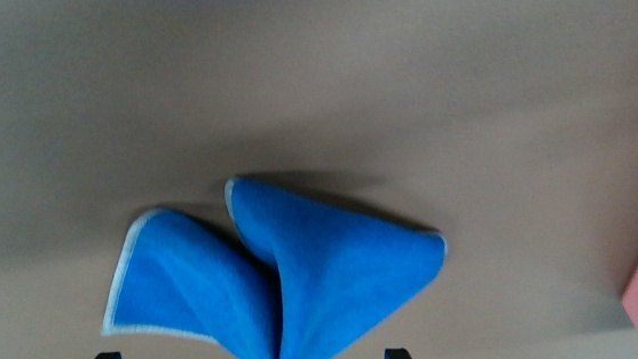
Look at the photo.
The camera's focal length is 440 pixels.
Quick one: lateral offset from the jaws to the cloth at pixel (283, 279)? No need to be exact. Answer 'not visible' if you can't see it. right by 1 cm
